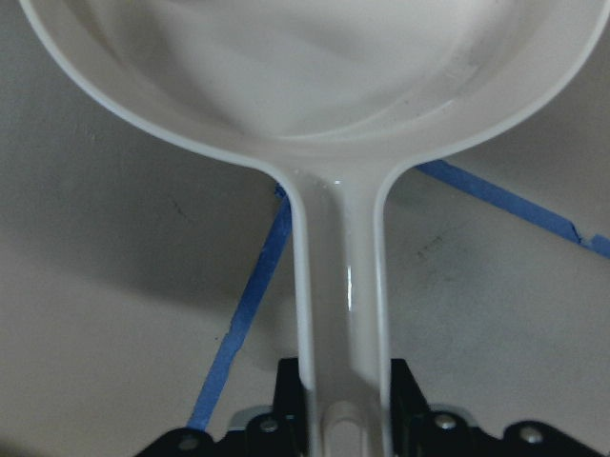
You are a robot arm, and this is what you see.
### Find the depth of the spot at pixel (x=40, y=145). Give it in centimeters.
Estimated at 20.4 cm.

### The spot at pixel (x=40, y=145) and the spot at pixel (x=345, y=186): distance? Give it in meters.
Around 0.148 m.

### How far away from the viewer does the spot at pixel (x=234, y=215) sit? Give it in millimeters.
Depth: 218 mm.

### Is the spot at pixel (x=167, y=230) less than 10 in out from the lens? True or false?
true

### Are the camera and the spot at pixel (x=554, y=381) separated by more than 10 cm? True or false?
true

